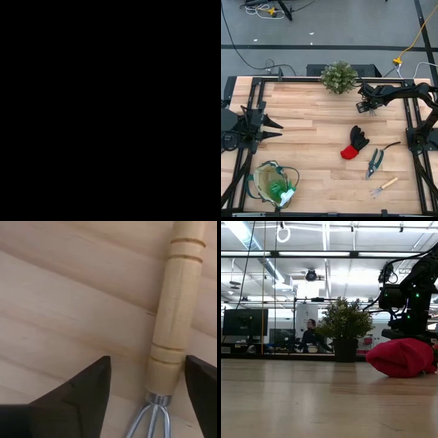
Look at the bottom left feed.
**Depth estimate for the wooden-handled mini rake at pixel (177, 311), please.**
Approximately 8.9 cm

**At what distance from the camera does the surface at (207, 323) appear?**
Approximately 10.4 cm

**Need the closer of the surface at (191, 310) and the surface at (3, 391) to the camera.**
The surface at (191, 310)

